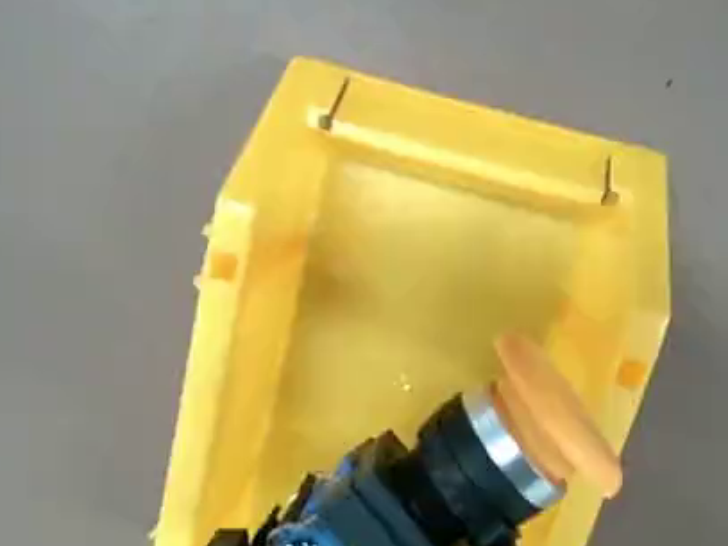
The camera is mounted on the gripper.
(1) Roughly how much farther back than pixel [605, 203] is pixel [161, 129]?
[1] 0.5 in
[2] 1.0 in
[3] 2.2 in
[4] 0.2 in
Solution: 3
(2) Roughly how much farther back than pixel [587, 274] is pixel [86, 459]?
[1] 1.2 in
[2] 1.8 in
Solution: 2
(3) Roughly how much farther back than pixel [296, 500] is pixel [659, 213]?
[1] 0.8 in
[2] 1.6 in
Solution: 2
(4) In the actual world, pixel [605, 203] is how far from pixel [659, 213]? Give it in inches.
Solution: 0.6 in.
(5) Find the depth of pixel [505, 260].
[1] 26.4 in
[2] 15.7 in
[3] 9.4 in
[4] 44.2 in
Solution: 3
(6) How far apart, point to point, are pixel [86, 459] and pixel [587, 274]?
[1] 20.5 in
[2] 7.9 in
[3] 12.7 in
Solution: 2
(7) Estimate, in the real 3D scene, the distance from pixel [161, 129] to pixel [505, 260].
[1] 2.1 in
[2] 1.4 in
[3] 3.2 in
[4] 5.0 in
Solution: 4
